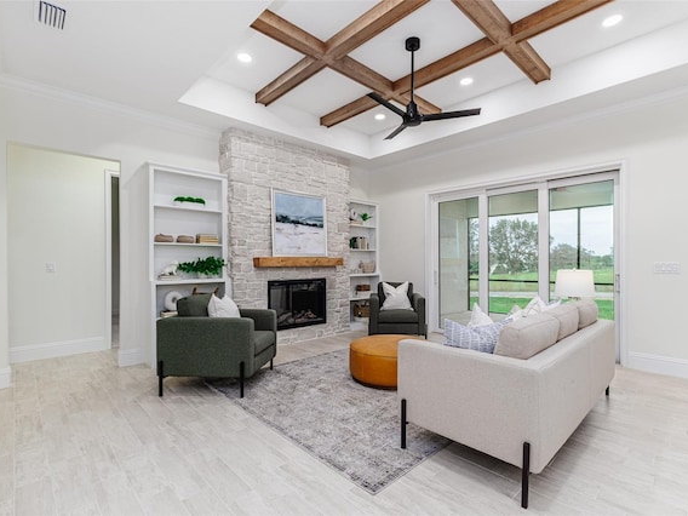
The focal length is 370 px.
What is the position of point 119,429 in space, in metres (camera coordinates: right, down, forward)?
(-1.58, 1.21, 2.65)

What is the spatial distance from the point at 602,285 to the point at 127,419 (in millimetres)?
5030

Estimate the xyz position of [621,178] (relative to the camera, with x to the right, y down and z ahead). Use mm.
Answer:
(3115, -888, 4041)

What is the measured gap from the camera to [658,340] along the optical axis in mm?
3801

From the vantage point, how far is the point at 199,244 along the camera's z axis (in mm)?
4542

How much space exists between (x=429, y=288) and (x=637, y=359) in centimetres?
282

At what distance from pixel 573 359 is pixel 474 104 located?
12.2ft

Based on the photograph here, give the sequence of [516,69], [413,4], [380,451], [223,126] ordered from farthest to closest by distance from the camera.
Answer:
[223,126] → [516,69] → [413,4] → [380,451]

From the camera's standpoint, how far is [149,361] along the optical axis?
428cm

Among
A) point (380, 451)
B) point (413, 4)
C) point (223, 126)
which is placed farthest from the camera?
point (223, 126)

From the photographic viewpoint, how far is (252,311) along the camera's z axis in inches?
158

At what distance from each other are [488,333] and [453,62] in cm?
291

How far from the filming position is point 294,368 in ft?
13.2

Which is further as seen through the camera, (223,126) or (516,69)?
(223,126)

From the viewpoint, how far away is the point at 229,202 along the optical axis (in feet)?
15.9

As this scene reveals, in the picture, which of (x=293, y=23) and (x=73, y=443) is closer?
(x=73, y=443)

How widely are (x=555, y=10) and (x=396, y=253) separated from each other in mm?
4136

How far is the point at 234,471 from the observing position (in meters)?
2.11

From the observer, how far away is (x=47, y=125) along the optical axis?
153 inches

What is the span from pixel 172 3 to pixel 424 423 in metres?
3.29

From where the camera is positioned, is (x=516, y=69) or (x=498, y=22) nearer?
(x=498, y=22)

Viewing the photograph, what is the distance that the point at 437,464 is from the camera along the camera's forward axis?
215cm

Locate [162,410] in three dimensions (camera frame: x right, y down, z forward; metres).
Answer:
(-1.44, 1.21, 2.98)
